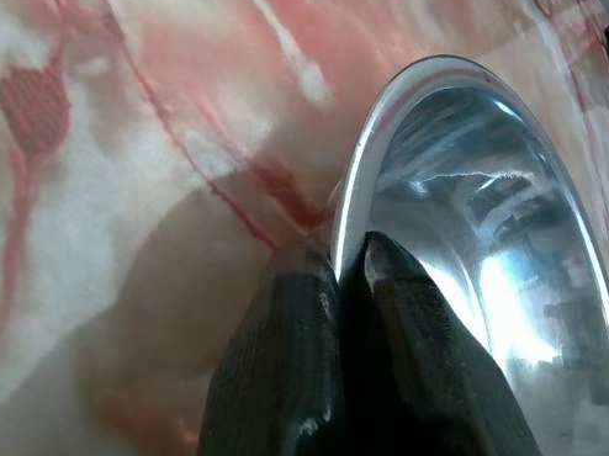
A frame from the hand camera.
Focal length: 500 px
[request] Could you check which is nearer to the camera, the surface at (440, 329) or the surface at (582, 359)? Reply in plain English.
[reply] In the depth comparison of the surface at (440, 329) and the surface at (582, 359), the closer one is the surface at (440, 329).
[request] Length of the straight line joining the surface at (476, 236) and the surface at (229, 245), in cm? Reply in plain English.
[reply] A string stretched from the surface at (476, 236) to the surface at (229, 245) would measure 10.6 cm.
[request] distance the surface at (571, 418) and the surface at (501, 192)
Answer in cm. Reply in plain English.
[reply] Measured in 3D, the distance from the surface at (571, 418) to the surface at (501, 192) is 8.8 cm.
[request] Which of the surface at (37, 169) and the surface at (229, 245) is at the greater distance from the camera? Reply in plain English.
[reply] Of the surface at (37, 169) and the surface at (229, 245), the one farther from the camera is the surface at (229, 245).
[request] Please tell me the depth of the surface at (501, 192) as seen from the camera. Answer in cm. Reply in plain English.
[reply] Measured from the camera, the surface at (501, 192) is 18.8 cm away.
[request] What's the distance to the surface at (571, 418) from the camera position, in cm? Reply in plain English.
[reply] Measured from the camera, the surface at (571, 418) is 18.8 cm away.
